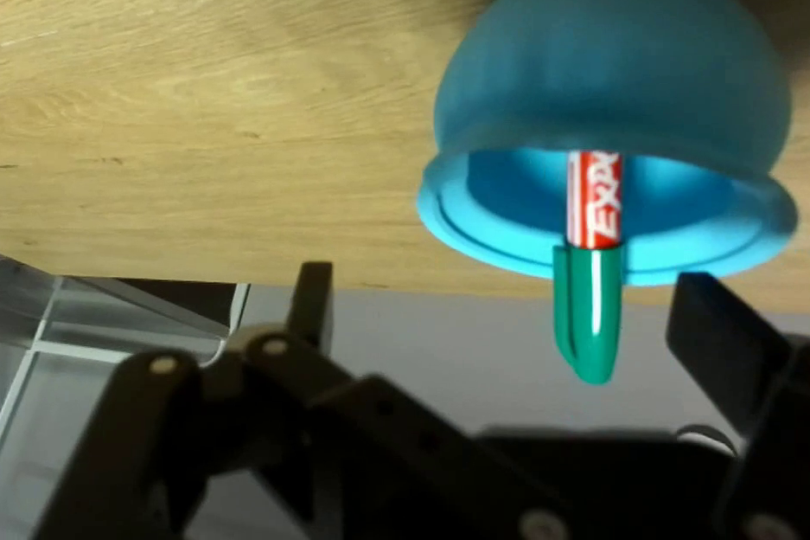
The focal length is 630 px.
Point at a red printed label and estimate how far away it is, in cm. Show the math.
Position in the image: (594, 208)
Endpoints: (567, 199), (619, 200)
Span in pixels = √((619 − 567)² + (200 − 199)²) = 52 px
Physical span ≈ 1.5 cm
Depth = focal length × physical span / span in pixels = 630 × 1.5 / 52 = 18.2 cm
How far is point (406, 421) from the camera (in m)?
0.089
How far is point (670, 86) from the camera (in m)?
0.143
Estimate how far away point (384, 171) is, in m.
0.345
